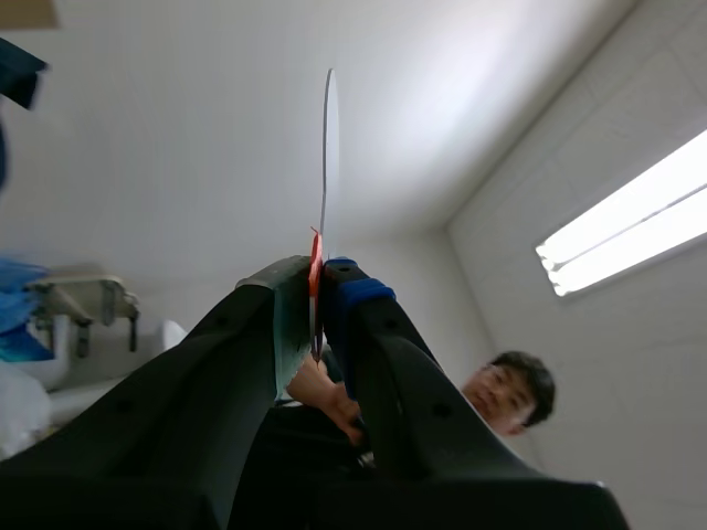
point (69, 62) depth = 104.2 centimeters
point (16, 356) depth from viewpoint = 176.8 centimeters
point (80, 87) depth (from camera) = 111.0 centimeters
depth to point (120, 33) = 101.2 centimeters
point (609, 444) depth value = 182.6 centimeters
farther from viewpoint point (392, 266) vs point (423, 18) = point (392, 266)
